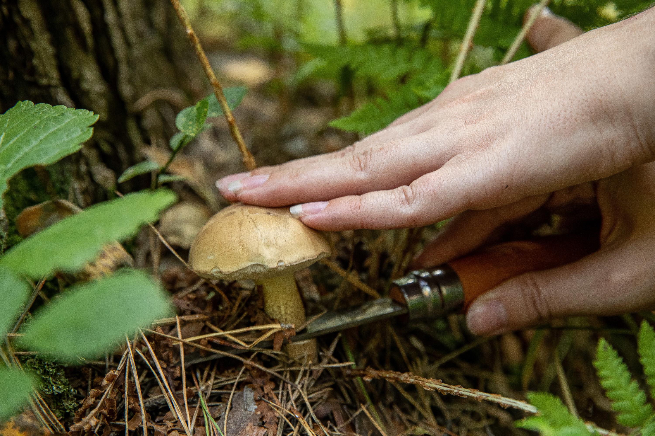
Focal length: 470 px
### How far from the mushroom @ (262,258) is the wooden knife handle @ (519,260)? Answer in a sentence.
As the crow flies, the wooden knife handle @ (519,260) to the mushroom @ (262,258) is 15.2 cm.

### How far from pixel (563,142) is pixel (578,75)? Tell me briefly.
As the crow flies, pixel (578,75) to pixel (563,142) is 3.2 cm.

### How far from pixel (374,340) is pixel (610,153)? Tell me briefly.
As the crow flies, pixel (610,153) to pixel (374,340) is 16.0 cm.

### depth of the wooden knife handle @ (519,260) relative to pixel (563,142), how much more
Answer in a sentence.
The depth gap between pixel (563,142) and the farther wooden knife handle @ (519,260) is 6.9 cm.

### How much deeper does pixel (374,340) sit in the image than the mushroom @ (262,258)? Answer in a sentence.
Subtracting the depth of the mushroom @ (262,258) from that of pixel (374,340) gives 8.3 cm.

### What's the range from the camera to pixel (610,153)? Tell me briefly.
The camera's distance to pixel (610,153) comes out to 19.6 cm.

